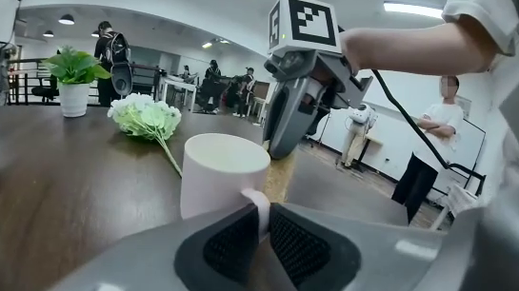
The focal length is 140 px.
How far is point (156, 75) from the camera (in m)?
2.94
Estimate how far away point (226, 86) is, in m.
2.83
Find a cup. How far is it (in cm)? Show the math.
Pixel: (224, 167)
Endpoints: (183, 175), (263, 184)
Apparent size = √((263 − 183)² + (184 − 175)²) = 81 px
Real size ≈ 5.9 cm
Depth = focal length × real size ÷ apparent size = 140 × 5.9 ÷ 81 = 10.2 cm
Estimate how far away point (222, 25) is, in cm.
298.8
